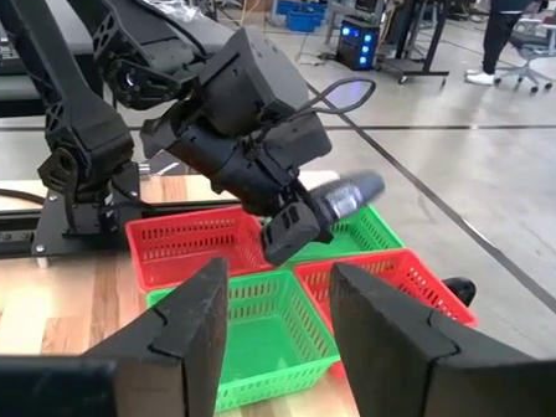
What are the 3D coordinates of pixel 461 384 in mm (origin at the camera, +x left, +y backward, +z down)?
(-24, -55, 23)

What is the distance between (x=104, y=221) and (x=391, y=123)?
3.421 m

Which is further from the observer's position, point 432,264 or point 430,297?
point 432,264

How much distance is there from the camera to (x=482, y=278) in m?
1.993

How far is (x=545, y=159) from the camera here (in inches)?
132.83

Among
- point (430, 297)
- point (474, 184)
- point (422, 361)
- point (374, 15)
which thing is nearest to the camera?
point (422, 361)

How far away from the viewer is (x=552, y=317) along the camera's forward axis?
184.4cm

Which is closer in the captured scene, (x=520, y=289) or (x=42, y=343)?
(x=42, y=343)

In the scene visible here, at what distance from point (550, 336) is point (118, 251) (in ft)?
6.128

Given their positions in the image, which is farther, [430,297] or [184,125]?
[430,297]

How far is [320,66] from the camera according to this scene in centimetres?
490.8

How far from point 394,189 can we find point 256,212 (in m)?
2.346

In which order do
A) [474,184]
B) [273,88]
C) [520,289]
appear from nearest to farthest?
[273,88] → [520,289] → [474,184]

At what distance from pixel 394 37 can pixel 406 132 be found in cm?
211.9

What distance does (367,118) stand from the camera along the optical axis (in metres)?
3.605

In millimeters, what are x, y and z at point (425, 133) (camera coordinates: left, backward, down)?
(-1232, -3524, -637)

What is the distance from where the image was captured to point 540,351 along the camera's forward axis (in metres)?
1.656

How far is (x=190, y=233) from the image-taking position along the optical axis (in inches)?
19.10

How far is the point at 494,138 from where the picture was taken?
143.53 inches

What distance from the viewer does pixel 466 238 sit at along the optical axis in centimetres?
226.4

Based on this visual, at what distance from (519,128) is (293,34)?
3.314 m

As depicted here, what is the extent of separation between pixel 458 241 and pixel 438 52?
4.200 meters

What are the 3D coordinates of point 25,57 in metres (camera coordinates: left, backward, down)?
(0.253, -0.378, -0.151)
